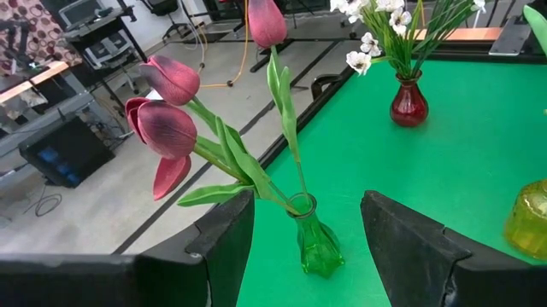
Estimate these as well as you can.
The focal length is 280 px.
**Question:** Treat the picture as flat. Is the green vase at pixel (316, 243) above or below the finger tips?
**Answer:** below

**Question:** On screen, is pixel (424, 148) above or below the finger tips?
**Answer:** above

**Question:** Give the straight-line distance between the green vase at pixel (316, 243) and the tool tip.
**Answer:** 252 millimetres

